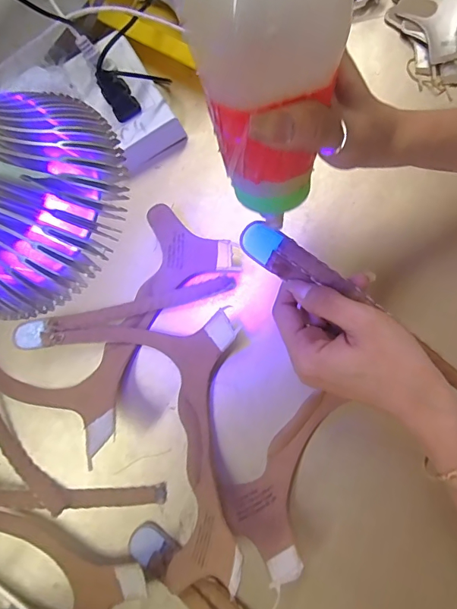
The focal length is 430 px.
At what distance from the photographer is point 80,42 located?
37.1cm

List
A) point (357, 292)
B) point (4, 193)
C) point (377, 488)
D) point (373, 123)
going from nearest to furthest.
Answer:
point (4, 193) → point (373, 123) → point (357, 292) → point (377, 488)

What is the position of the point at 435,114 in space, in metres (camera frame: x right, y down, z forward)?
(0.132, -0.122, 0.248)

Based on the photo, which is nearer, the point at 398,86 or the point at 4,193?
the point at 4,193

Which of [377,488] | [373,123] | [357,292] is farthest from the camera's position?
[377,488]

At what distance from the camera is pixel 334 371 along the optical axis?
26.4cm

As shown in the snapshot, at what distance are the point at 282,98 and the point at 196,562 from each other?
13.30 inches

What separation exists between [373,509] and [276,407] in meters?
0.108

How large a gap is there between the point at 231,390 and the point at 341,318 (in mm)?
161

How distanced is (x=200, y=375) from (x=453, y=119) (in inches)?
11.05

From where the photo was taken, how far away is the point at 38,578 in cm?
40.2

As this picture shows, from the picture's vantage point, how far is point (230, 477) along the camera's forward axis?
389 mm

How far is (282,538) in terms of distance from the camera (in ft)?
1.176

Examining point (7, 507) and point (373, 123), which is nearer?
point (373, 123)

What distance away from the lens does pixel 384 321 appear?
0.257m

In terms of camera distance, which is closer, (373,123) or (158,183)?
(373,123)

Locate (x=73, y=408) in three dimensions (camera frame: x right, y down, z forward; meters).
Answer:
(-0.129, 0.083, 0.396)

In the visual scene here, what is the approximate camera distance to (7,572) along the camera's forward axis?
0.414m

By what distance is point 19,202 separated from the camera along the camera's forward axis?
0.156 m

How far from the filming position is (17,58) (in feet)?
1.270

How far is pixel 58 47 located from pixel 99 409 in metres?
0.355

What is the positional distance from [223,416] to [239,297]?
104 millimetres

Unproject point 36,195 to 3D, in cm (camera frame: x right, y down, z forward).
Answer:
(-6.9, -4.1, 16.0)
